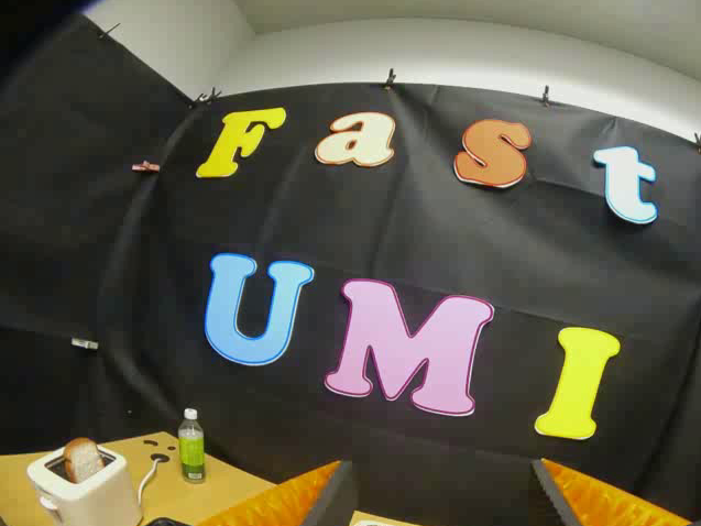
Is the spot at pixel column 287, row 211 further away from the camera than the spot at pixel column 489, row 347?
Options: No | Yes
Yes
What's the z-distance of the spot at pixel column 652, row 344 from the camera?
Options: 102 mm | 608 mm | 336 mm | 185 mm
608 mm
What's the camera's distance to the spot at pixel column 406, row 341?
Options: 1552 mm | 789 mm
789 mm
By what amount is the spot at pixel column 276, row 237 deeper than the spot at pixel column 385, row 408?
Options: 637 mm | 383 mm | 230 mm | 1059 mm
230 mm
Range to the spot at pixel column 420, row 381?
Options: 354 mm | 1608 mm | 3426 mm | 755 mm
755 mm
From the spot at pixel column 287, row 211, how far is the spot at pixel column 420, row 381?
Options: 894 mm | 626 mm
626 mm
